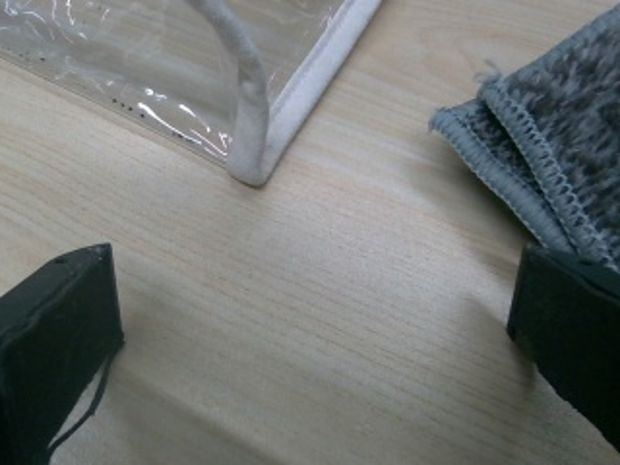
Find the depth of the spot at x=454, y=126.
I'd estimate 10.7 centimeters.
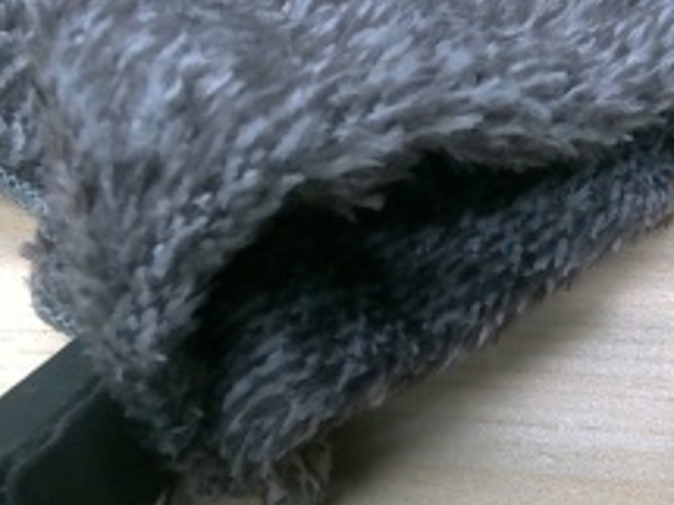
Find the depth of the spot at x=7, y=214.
I'd estimate 12.8 centimeters.
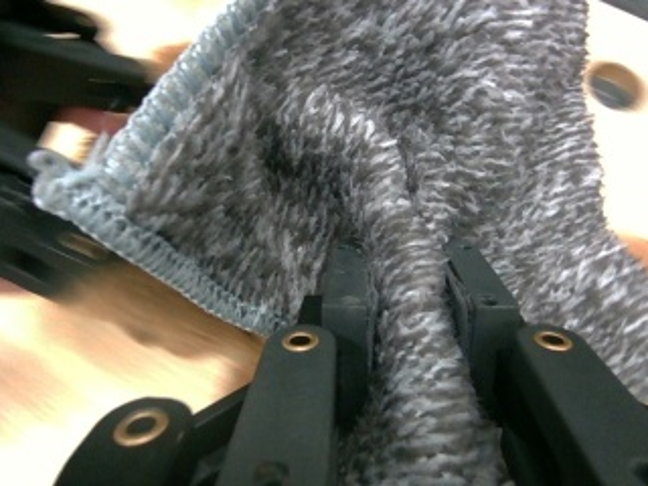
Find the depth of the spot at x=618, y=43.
I'd estimate 32.4 centimeters.
